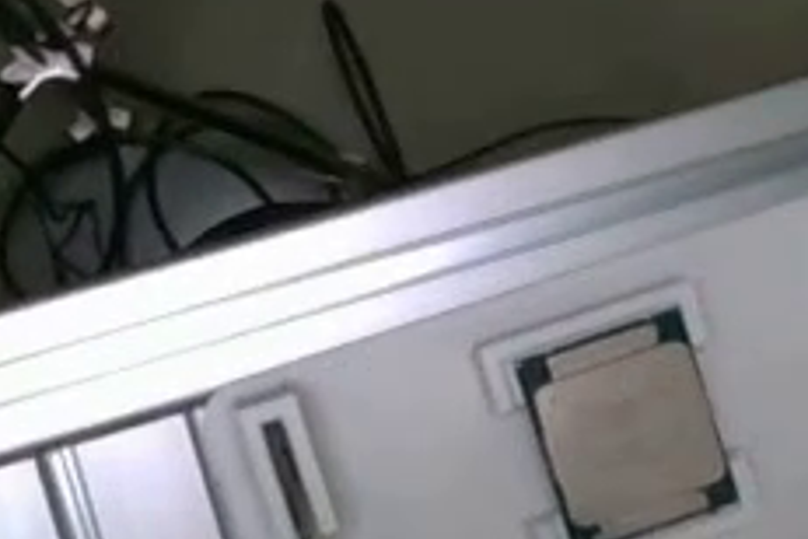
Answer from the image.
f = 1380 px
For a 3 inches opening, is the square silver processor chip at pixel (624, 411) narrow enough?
yes
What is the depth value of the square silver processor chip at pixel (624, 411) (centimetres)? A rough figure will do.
34 centimetres
